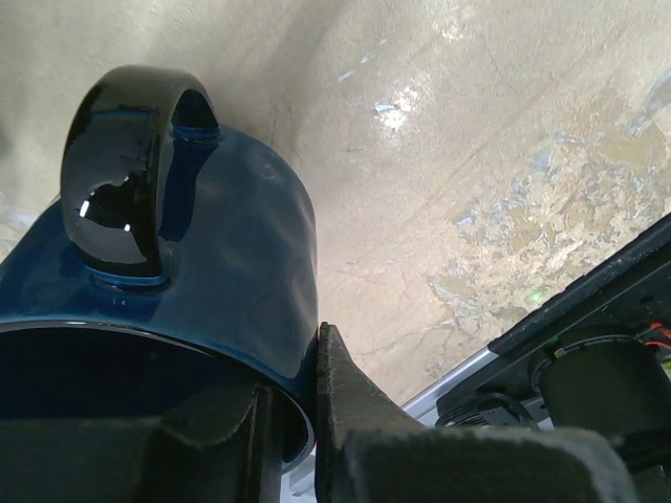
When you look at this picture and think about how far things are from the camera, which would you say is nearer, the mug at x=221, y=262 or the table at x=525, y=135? the mug
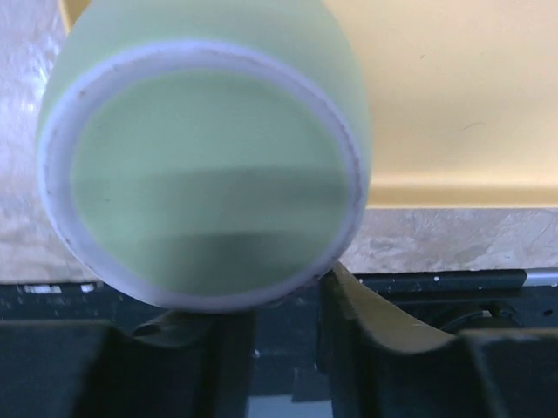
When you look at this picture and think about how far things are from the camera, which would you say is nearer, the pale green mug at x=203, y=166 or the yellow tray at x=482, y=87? the pale green mug
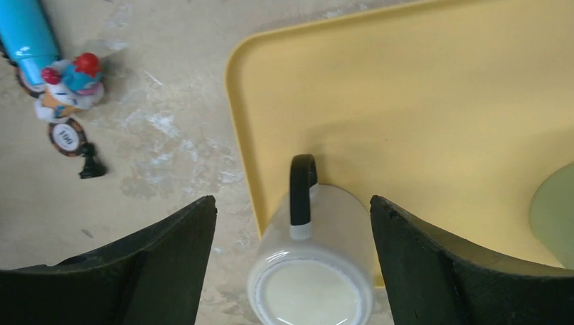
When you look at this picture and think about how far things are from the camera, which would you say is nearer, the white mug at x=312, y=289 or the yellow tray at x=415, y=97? the white mug
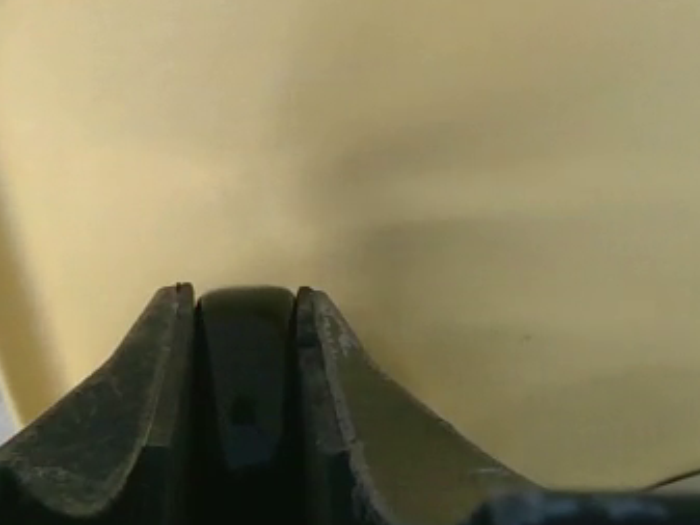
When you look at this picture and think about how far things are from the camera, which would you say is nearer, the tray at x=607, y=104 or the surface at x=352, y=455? the surface at x=352, y=455
